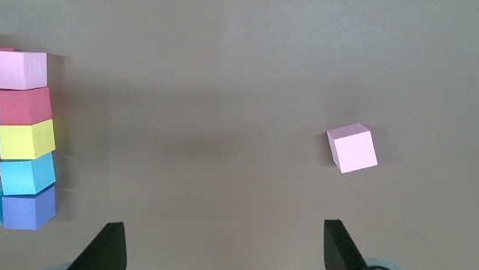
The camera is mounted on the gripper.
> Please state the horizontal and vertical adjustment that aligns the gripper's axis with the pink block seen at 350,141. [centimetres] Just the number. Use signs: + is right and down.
[18, 5]
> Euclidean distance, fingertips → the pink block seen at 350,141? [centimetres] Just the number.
42
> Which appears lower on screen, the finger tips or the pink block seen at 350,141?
the finger tips
